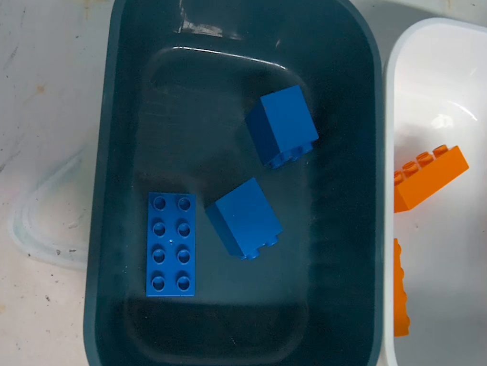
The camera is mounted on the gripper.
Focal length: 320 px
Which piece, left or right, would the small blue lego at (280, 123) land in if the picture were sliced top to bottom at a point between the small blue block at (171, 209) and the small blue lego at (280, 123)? right
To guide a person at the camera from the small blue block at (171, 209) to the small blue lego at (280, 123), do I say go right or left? right
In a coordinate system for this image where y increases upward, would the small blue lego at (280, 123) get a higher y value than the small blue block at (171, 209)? yes
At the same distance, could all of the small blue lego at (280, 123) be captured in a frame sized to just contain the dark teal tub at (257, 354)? yes
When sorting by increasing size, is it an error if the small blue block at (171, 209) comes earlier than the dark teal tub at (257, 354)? no
